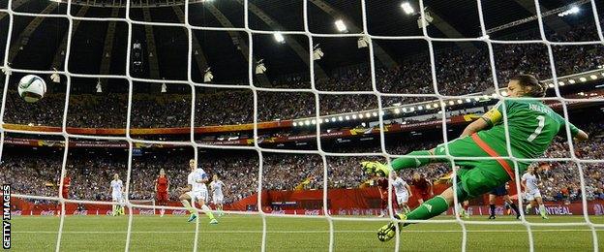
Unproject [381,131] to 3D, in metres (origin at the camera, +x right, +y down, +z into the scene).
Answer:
(0.64, 0.04, 3.91)

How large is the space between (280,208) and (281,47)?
28.5 ft

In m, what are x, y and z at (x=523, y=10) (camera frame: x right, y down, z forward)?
(9.37, -4.90, 20.77)

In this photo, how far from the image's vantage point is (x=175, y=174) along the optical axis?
2923cm

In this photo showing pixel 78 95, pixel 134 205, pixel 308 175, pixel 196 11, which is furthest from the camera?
pixel 78 95

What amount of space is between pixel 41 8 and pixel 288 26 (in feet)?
35.0

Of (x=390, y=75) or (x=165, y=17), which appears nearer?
(x=165, y=17)

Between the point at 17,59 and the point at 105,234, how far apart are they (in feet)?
77.3

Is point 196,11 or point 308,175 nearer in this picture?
point 196,11

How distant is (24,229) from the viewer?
283 inches

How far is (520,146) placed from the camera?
149 inches

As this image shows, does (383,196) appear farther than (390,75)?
No

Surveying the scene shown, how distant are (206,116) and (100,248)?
1022 inches

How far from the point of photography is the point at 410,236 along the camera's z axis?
5516 millimetres

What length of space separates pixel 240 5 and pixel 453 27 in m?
9.60

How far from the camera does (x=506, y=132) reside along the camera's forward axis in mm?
3621

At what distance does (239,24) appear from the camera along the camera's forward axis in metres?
22.8

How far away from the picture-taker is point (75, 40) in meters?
23.9

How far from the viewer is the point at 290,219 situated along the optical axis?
37.9ft

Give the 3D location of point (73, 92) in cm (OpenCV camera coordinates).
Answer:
(-1402, -204, 3002)

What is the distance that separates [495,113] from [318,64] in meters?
24.2

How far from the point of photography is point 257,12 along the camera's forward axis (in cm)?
2156

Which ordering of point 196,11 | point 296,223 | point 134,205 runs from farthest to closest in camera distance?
point 196,11
point 296,223
point 134,205
